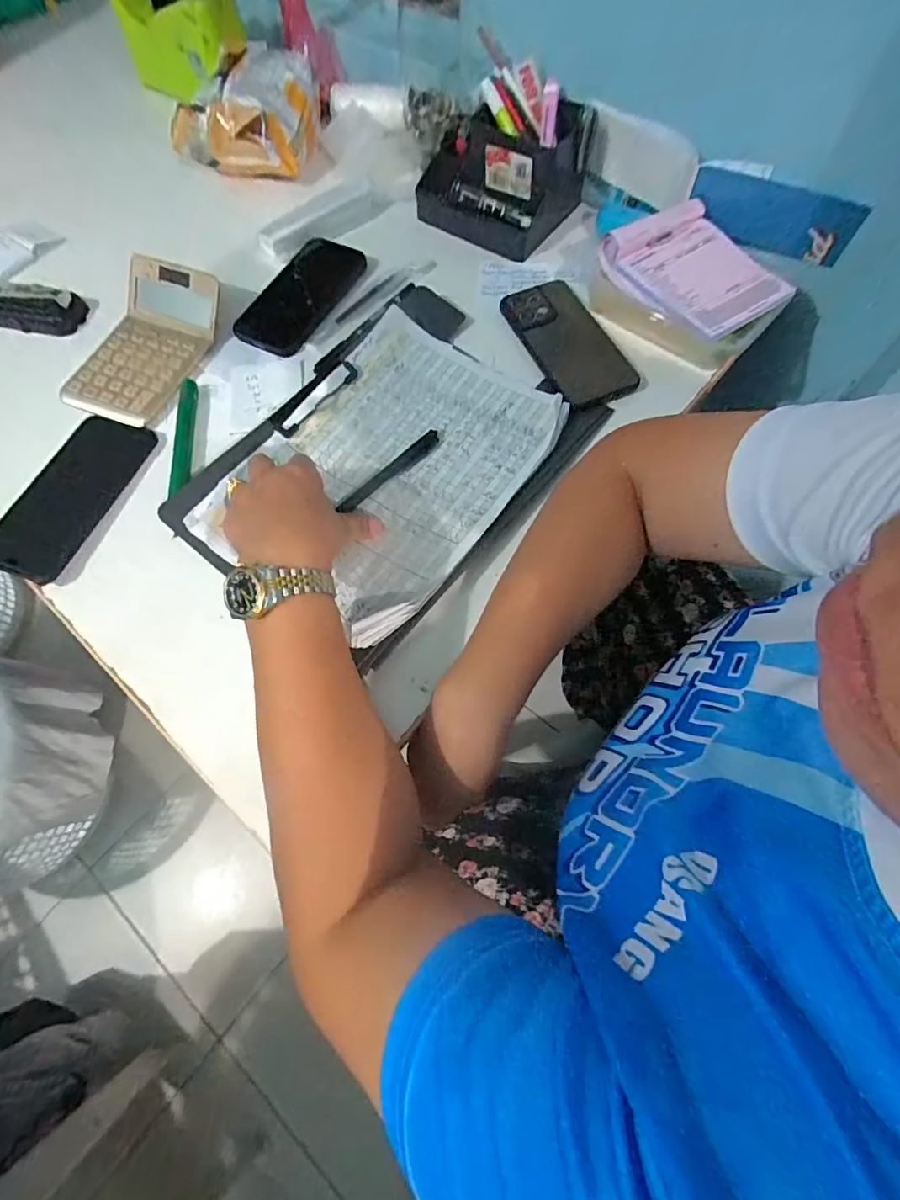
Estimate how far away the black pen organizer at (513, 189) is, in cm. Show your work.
Endpoints: (415, 189), (583, 188)
Real size ~ 17.9 cm
Size in the image = sqrt((583 - 415)**2 + (189 - 188)**2) = 168 px
Focal length ~ 490 px
Distance = focal length * real size / size in the image = 490 * 17.9 / 168 = 52.2 cm
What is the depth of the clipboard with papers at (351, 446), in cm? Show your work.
Endpoints: (439, 297), (194, 551)
Real size ~ 31.0 cm
Size in the image = sqrt((439 - 194)**2 + (551 - 297)**2) = 353 px
Distance = focal length * real size / size in the image = 490 * 31.0 / 353 = 43.0 cm
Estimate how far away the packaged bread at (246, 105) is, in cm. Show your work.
Endpoints: (170, 122), (320, 122)
Real size ~ 18.0 cm
Size in the image = 320 - 170 = 150 px
Distance = focal length * real size / size in the image = 490 * 18.0 / 150 = 58.8 cm
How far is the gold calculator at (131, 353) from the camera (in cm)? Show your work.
Endpoints: (190, 267), (109, 418)
Real size ~ 16.9 cm
Size in the image = sqrt((190 - 109)**2 + (418 - 267)**2) = 171 px
Distance = focal length * real size / size in the image = 490 * 16.9 / 171 = 48.4 cm
